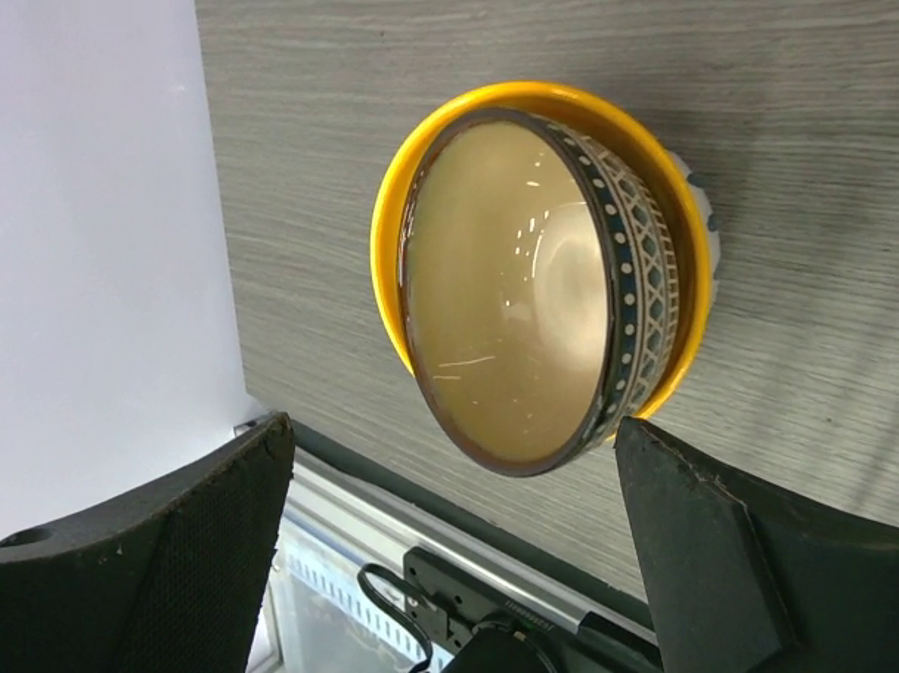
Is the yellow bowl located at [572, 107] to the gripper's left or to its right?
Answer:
Right
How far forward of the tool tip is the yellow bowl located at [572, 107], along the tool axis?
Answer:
~0.085 meters
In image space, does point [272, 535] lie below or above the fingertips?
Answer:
Below
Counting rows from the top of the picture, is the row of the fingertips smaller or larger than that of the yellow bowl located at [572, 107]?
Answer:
Larger
